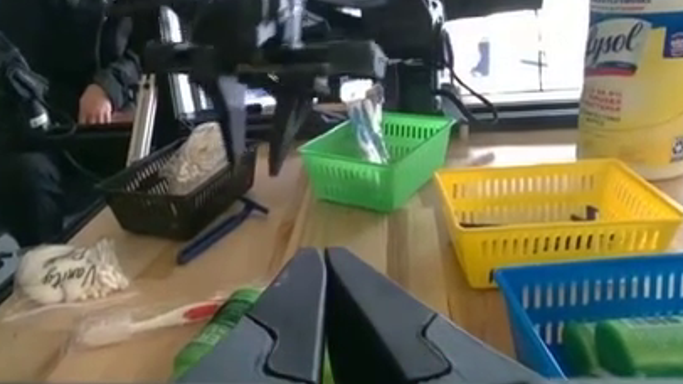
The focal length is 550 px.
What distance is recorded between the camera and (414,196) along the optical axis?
22.29 inches

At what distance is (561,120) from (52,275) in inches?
24.18

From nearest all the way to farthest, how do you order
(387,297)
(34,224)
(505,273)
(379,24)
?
(387,297), (505,273), (379,24), (34,224)

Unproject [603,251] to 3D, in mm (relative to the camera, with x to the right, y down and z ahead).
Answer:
(176, 40, 394)

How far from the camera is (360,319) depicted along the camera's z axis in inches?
3.07

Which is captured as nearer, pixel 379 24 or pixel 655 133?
pixel 655 133

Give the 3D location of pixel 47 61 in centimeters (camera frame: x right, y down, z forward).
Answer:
(-81.2, -36.1, 141.5)

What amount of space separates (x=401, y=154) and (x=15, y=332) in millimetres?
421

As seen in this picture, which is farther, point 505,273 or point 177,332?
point 177,332

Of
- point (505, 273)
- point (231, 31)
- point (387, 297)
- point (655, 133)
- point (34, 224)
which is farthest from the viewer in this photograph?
point (34, 224)

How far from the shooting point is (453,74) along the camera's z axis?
28.69 inches

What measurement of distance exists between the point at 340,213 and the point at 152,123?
327 millimetres

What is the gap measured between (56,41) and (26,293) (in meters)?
1.24

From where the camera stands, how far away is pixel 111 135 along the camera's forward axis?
795 millimetres

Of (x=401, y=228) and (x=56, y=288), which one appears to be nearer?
(x=56, y=288)

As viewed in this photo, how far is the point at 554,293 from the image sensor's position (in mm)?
334

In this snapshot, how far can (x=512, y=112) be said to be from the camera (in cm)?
74.7

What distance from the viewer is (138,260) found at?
0.48 meters

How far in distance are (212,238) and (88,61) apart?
121.2cm

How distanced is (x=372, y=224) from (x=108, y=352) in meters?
0.26

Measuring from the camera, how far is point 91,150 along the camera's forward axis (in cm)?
80.2

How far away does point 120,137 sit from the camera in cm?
79.4

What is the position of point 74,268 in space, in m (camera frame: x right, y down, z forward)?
(-0.216, 0.062, 0.423)
